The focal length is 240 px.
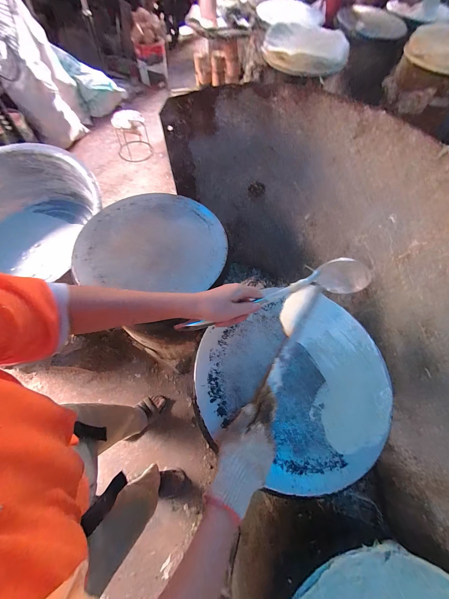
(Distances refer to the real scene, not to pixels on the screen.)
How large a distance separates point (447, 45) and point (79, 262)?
1.709m

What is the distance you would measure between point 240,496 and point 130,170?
2.145 m

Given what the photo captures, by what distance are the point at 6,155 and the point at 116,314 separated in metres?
0.894

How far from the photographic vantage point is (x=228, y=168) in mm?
911

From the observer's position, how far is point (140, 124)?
1.797 m

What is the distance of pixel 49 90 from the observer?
167.4 cm

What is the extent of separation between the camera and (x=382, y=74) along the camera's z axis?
4.025 ft

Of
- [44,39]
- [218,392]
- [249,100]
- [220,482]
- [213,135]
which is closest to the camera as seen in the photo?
[220,482]

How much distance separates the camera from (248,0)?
5.974 feet

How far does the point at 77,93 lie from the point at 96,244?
2.311 m

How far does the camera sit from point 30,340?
27.0 cm

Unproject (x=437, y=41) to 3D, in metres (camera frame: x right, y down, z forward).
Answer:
(0.940, -1.138, 1.050)

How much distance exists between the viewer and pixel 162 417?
115.8 cm

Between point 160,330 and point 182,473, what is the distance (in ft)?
2.699

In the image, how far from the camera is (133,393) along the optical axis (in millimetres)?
1203

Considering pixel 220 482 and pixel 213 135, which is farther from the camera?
pixel 213 135

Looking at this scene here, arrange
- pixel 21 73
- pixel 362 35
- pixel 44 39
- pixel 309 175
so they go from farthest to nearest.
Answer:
pixel 44 39, pixel 21 73, pixel 362 35, pixel 309 175

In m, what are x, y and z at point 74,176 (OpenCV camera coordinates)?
(-0.545, -0.448, 0.865)

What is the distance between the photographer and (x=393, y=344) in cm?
67.0

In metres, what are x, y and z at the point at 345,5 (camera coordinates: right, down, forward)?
(0.663, -1.616, 1.303)

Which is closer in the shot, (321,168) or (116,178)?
(321,168)

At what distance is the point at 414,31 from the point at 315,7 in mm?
562

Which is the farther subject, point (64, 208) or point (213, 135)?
point (64, 208)
